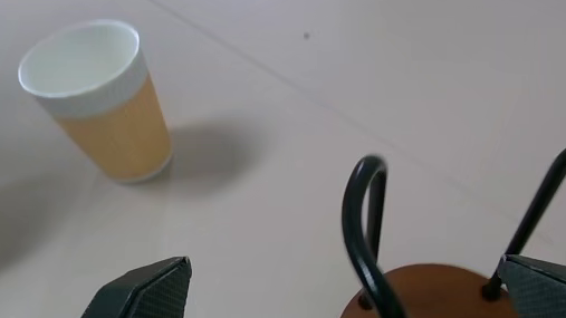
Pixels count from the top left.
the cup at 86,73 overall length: 10.0 centimetres
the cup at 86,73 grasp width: 5.9 centimetres
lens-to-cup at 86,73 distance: 28.3 centimetres
